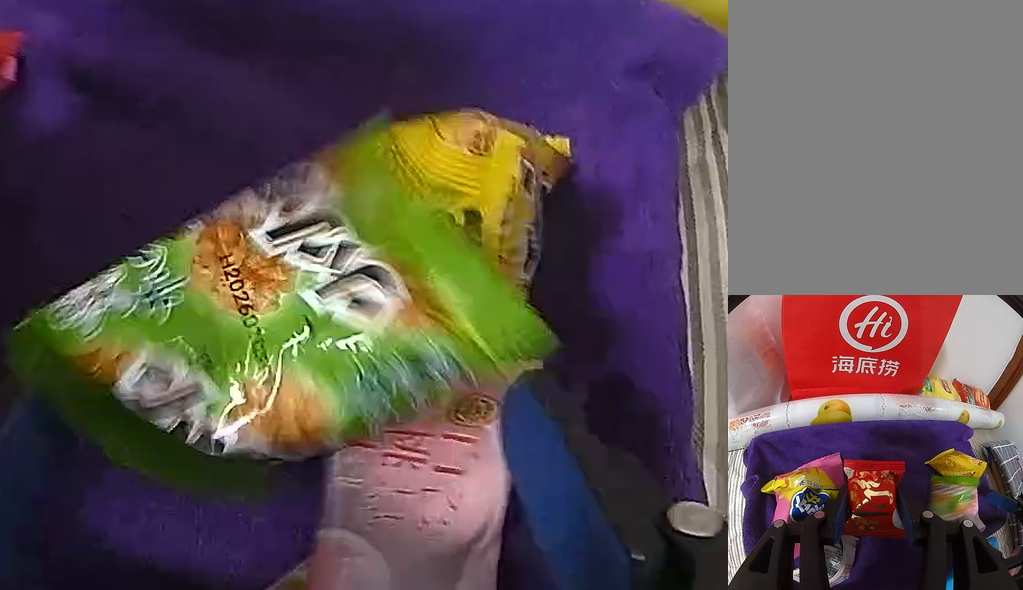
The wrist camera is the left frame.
Depth of the spot at pixel (27, 288) from the viewer in cm? Number only.
18.3
Of the green packet at (288, 317) and the purple cloth at (266, 60), which has the smaller depth?
green packet
Calculate the distance from the pink packet at (412, 563) to the green packet at (288, 317). (in cm) Number only.
5.6
